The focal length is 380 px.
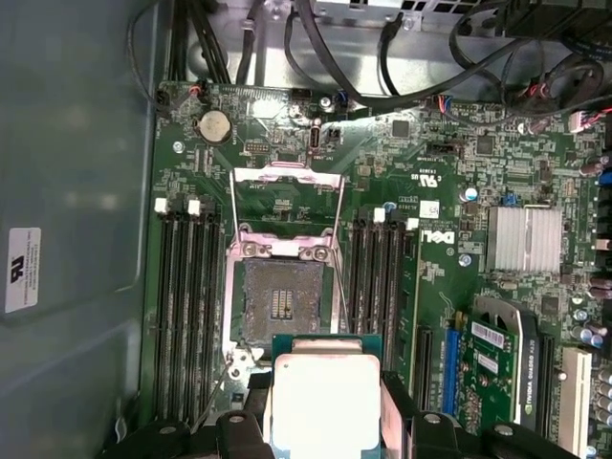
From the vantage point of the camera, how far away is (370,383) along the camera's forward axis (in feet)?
0.485

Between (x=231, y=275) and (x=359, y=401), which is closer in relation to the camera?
(x=359, y=401)

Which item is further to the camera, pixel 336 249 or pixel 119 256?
pixel 336 249

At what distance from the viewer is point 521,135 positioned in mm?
256

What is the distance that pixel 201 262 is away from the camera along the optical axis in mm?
247

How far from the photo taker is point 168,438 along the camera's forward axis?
98mm

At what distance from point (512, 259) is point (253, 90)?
20.1 cm

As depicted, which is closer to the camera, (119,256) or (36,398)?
(36,398)

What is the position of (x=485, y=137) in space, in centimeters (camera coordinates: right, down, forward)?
(12.2, -6.5, 25.4)

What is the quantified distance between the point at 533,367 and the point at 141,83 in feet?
0.846

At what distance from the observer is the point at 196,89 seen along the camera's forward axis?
23.1 cm

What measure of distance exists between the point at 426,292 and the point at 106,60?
0.756 ft

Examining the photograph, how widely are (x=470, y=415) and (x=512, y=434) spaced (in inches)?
5.38

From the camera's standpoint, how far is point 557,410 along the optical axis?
0.254 m

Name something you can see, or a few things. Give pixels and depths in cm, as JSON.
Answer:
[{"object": "motherboard", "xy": [450, 191], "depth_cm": 25.4}]

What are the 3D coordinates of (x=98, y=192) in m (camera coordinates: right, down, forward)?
(-0.104, -0.021, 0.190)

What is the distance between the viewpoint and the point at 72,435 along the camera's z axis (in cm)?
18.3

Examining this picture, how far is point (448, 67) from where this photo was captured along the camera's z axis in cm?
26.7
